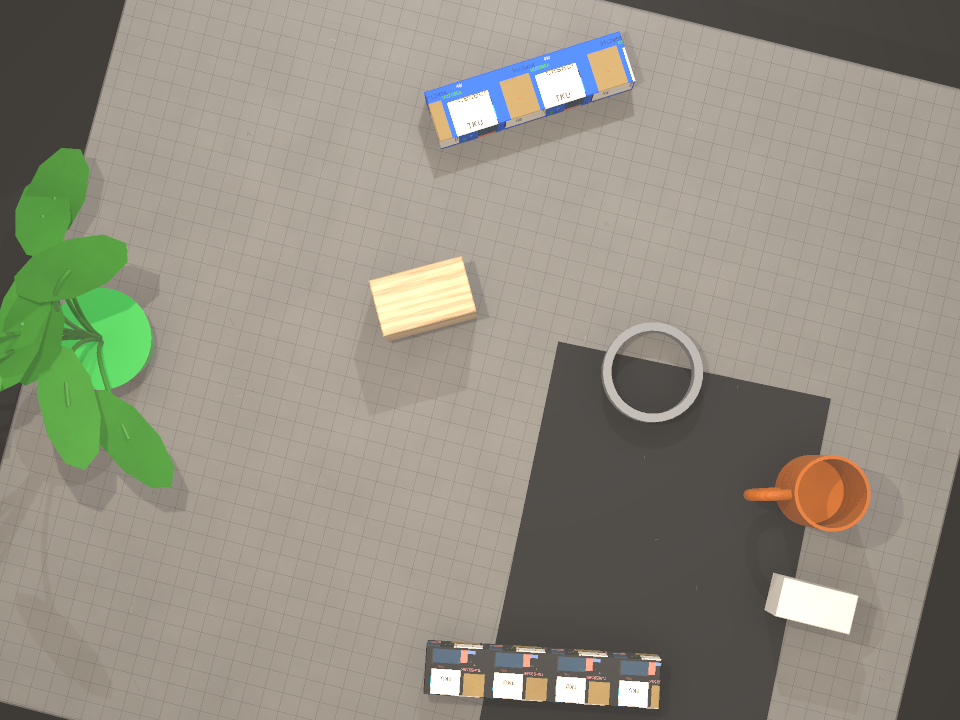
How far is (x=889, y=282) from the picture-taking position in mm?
1538

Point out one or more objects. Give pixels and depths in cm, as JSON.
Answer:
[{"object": "block", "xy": [423, 299], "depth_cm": 146.7}, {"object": "mug", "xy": [820, 492], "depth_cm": 152.1}]

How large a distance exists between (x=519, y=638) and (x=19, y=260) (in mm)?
1033

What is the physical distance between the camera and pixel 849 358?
60.39 inches

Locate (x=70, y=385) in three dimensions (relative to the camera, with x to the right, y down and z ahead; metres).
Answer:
(-0.323, 0.020, 1.304)

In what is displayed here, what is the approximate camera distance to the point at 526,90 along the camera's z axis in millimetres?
1509

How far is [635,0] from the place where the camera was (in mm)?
2233

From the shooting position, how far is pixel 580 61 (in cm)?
151.0

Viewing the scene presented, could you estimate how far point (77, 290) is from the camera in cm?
122.7

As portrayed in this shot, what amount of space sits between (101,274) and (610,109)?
1.798 feet

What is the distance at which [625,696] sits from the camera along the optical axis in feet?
4.847

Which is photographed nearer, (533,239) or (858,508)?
(858,508)

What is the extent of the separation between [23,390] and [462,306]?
1.382ft

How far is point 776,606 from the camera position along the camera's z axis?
57.76 inches

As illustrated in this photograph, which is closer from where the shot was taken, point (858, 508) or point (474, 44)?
point (858, 508)

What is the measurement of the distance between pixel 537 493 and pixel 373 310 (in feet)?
0.748

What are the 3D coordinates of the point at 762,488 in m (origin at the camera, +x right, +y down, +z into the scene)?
(0.256, 0.117, 1.500)
